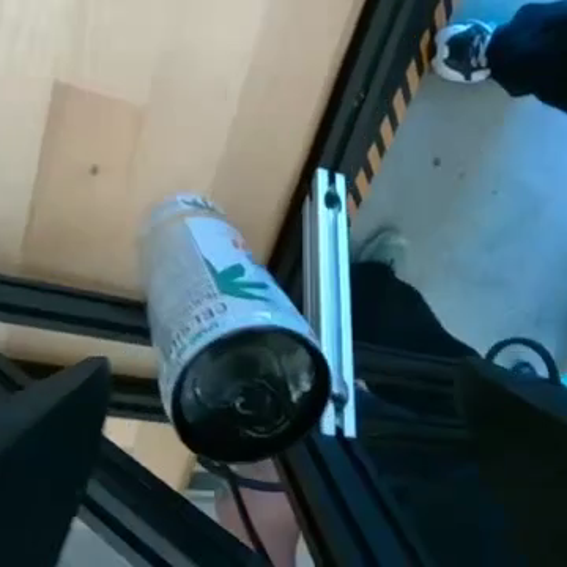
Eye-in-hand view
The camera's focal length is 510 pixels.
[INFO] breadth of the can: 51 millimetres
